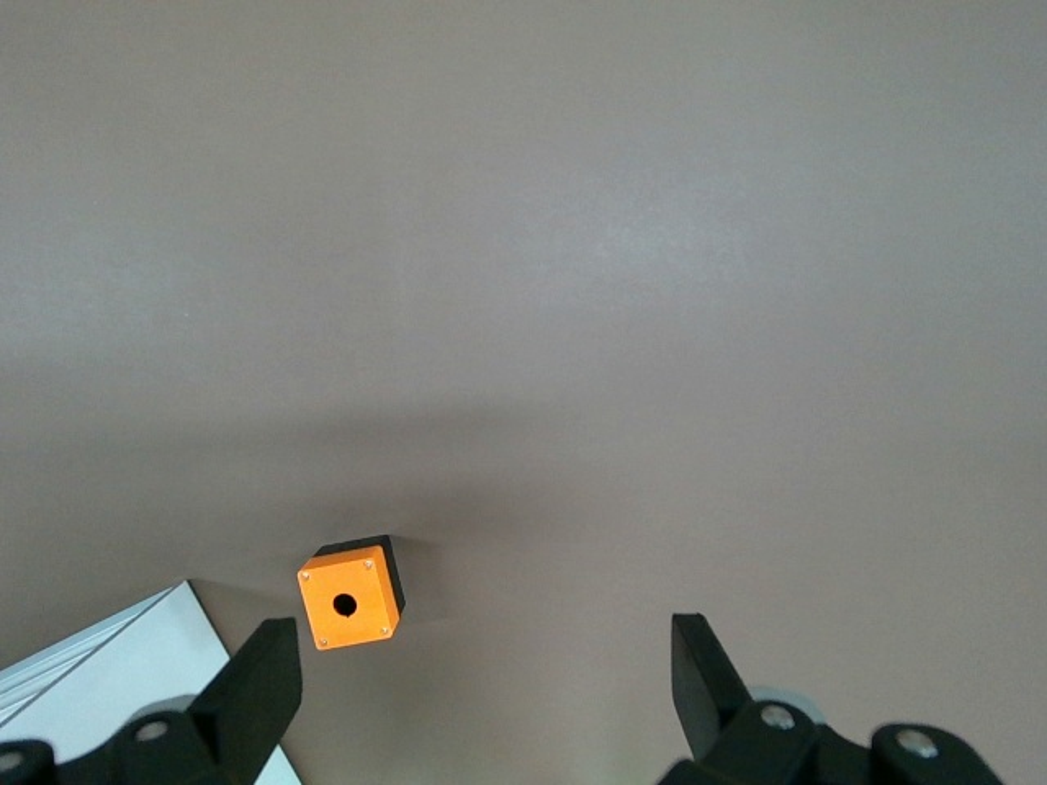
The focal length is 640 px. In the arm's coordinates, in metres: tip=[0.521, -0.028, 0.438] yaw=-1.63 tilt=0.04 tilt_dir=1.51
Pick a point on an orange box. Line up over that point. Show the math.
Orange box: at (350, 587)
Spot straight below the gripper: (531, 403)
Offset right in the picture ≈ -0.162 m
Offset up in the picture ≈ -0.156 m
Picture right, in the arm's axes = (cos(yaw), sin(yaw)) = (cos(-1.63), sin(-1.63)) = (-0.059, -0.998)
Picture up, in the arm's axes = (-sin(yaw), cos(yaw)) = (0.998, -0.059)
Move = offset right × picture right + offset up × picture up = -0.162 × (-0.059, -0.998) + (-0.156) × (0.998, -0.059) = (-0.146, 0.171) m
Target = tip + move = (0.521, -0.028) + (-0.146, 0.171) = (0.375, 0.143) m
Distance to move = √((-0.146)² + 0.171²) = 0.225 m
Lined up to begin with (within 0.02 m)? 0.225 ≥ 0.02, so no
